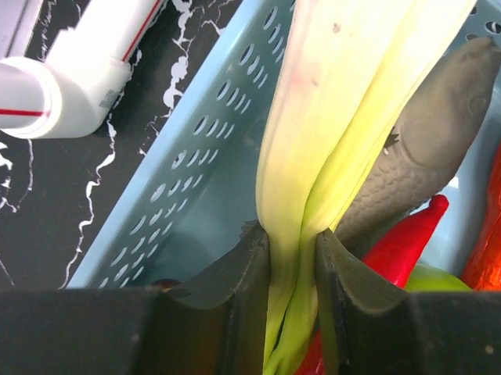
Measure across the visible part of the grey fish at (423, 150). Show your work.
Real size ≈ 10.1 cm
Opposite edges: (377, 234), (487, 37)
Size in the image = √((487 − 377)² + (234 − 37)²) = 226 px
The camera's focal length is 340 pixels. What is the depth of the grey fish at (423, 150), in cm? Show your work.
Distance from the camera = focal length × real size ÷ size in the image = 340 × 10.1 ÷ 226 = 15.2 cm
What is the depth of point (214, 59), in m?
0.105
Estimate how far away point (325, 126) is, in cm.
9.2
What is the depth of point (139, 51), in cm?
18.4
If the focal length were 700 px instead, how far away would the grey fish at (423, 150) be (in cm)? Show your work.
Distance from the camera = focal length × real size ÷ size in the image = 700 × 10.1 ÷ 226 = 31.3 cm
